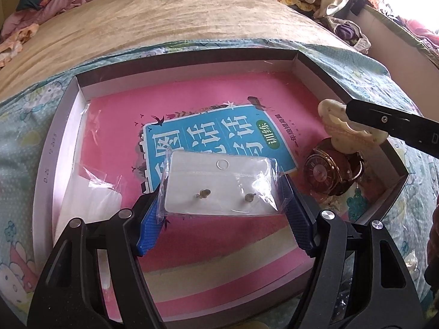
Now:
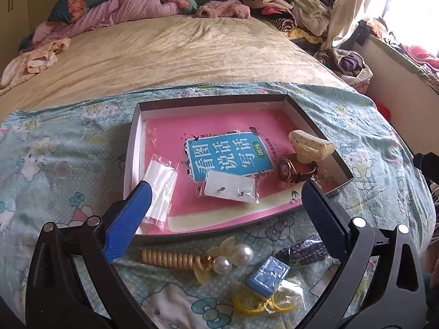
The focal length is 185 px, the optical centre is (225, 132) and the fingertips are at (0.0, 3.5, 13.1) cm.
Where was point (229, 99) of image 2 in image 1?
[212, 56]
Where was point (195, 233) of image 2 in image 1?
out of view
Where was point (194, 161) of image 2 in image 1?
[154, 165]
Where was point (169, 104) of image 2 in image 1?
[120, 71]
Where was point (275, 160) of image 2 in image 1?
[296, 152]
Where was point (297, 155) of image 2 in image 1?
[332, 140]
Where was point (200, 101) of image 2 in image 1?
[168, 61]
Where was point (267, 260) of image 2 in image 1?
out of view
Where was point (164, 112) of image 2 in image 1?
[113, 84]
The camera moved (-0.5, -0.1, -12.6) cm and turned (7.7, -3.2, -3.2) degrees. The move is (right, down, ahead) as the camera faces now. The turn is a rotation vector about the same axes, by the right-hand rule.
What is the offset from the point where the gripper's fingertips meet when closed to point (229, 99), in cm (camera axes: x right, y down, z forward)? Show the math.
Same point in image 1: (212, 56)
Lens distortion: too large to triangulate
Depth ≈ 34.3 cm
Right of the camera = (x - centre x) * depth / focal length = (229 - 225) * 34.3 / 185 = 0.7 cm
Down from the camera = (y - centre y) * depth / focal length = (99 - 132) * 34.3 / 185 = -6.1 cm
Offset = (right, down, depth) - fingertips = (0.7, -6.1, 34.3) - (0.0, 3.5, 13.1) = (0.7, -9.6, 21.2) cm
Between the fingers? no
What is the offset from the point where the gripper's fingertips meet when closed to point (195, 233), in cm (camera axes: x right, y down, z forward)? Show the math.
Same point in image 1: out of view, so can't triangulate
Depth ≈ 15.4 cm
Right of the camera ≈ -2.8 cm
Down from the camera ≈ 9.5 cm
Offset = (right, down, depth) - fingertips = (-2.8, 9.5, 15.4) - (0.0, 3.5, 13.1) = (-2.8, 6.0, 2.3) cm
Between the fingers? no
